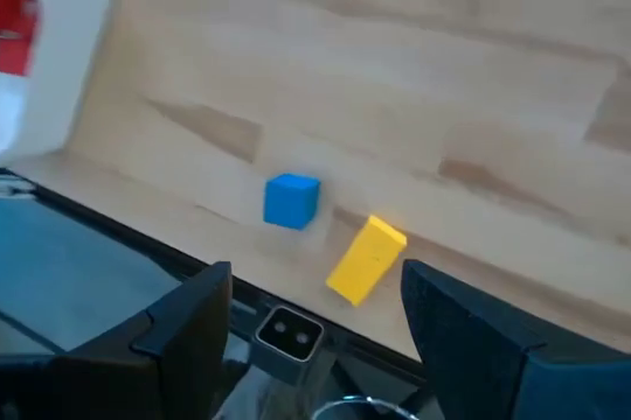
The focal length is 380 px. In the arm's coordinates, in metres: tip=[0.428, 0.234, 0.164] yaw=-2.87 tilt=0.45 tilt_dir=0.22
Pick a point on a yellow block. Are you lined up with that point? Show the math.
Yellow block: at (379, 243)
Where the gripper would land: (411, 164)
Offset right in the picture ≈ -0.014 m
Offset up in the picture ≈ -0.052 m
Picture right, in the arm's axes = (cos(yaw), sin(yaw)) = (cos(-2.87), sin(-2.87)) = (-0.963, -0.268)
Picture up, in the arm's axes = (-sin(yaw), cos(yaw)) = (0.268, -0.963)
Move = offset right × picture right + offset up × picture up = -0.014 × (-0.963, -0.268) + (-0.052) × (0.268, -0.963) = (0.000, 0.054) m
Goal = tip + move = (0.428, 0.234) + (0.000, 0.054) = (0.428, 0.288) m
Length of the move = √(0.000² + 0.054²) = 0.054 m
Lined up (within 0.02 m)? 0.054 ≥ 0.02, so no
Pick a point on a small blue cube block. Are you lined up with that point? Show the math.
Small blue cube block: at (291, 191)
Where the gripper would land: (411, 164)
Offset right in the picture ≈ -0.071 m
Offset up in the picture ≈ -0.019 m
Picture right, in the arm's axes = (cos(yaw), sin(yaw)) = (cos(-2.87), sin(-2.87)) = (-0.963, -0.268)
Picture up, in the arm's axes = (-sin(yaw), cos(yaw)) = (0.268, -0.963)
Move = offset right × picture right + offset up × picture up = -0.071 × (-0.963, -0.268) + (-0.019) × (0.268, -0.963) = (0.063, 0.037) m
Goal = tip + move = (0.428, 0.234) + (0.063, 0.037) = (0.491, 0.271) m
Length of the move = √(0.063² + 0.037²) = 0.073 m
Lined up (within 0.02 m)? 0.073 ≥ 0.02, so no
